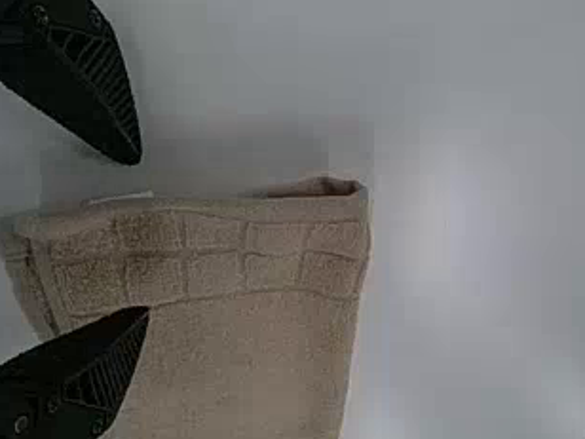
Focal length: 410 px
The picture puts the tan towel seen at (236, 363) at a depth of 24.9 cm.
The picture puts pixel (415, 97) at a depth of 19.9 cm.
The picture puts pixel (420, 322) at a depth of 29.1 cm.
